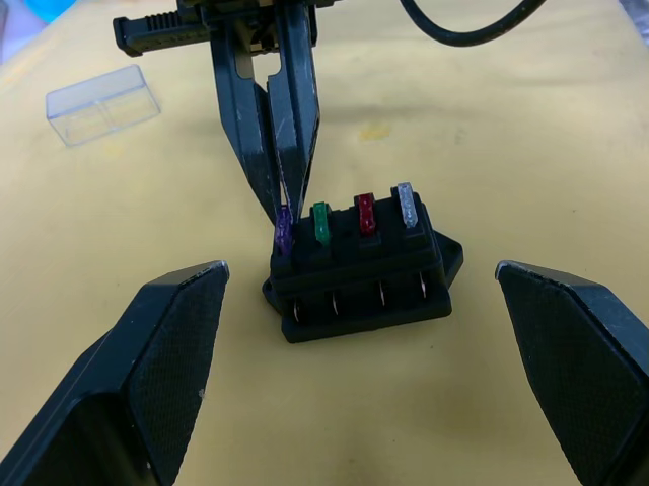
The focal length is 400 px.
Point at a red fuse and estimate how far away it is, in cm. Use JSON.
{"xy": [366, 199], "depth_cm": 14.8}
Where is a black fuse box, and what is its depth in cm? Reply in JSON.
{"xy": [359, 282], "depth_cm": 14.1}
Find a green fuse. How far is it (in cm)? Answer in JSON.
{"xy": [320, 218], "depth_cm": 14.6}
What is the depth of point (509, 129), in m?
0.21
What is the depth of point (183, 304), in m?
0.07
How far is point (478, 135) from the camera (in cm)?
21.3
